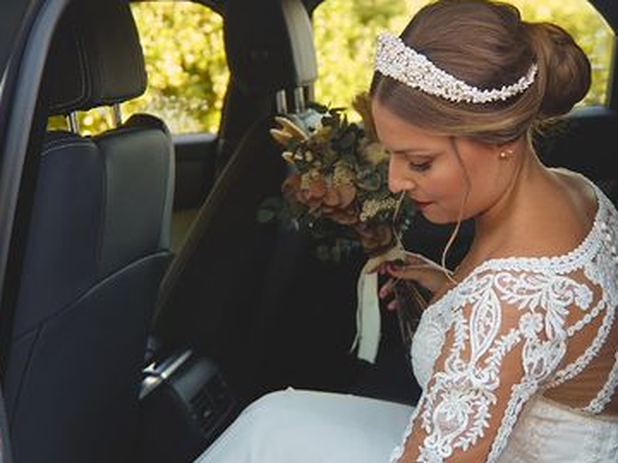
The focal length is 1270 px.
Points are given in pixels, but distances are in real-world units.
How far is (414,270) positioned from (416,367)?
43 cm

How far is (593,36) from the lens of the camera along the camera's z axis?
387 cm

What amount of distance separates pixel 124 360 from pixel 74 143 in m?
0.55

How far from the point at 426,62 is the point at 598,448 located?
654 mm

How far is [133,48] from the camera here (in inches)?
87.8

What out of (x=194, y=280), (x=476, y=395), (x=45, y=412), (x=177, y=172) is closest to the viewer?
(x=476, y=395)

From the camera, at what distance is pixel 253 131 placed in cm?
333

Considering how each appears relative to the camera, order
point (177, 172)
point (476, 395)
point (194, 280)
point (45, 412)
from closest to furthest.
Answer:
point (476, 395)
point (45, 412)
point (194, 280)
point (177, 172)

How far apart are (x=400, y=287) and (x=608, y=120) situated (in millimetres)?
1844

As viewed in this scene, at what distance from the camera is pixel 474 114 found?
5.93ft

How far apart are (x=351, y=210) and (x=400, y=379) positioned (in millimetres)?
787

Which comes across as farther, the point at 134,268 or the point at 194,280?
the point at 194,280

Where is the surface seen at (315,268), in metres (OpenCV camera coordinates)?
(0.02, 0.10, 3.45)

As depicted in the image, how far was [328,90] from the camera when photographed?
5.11 meters

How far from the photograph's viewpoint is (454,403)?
168 cm

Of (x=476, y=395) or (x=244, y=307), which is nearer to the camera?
(x=476, y=395)

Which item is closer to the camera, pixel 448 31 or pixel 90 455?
pixel 448 31

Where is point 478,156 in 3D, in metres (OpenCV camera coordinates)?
(0.25, -0.11, 1.86)

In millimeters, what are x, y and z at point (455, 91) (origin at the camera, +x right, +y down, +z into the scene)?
(208, -198, 1793)

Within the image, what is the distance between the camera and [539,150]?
11.5 feet

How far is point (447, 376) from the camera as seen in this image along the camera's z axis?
1686 millimetres

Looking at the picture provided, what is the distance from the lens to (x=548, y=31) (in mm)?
1897

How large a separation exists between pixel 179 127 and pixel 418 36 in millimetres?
3078
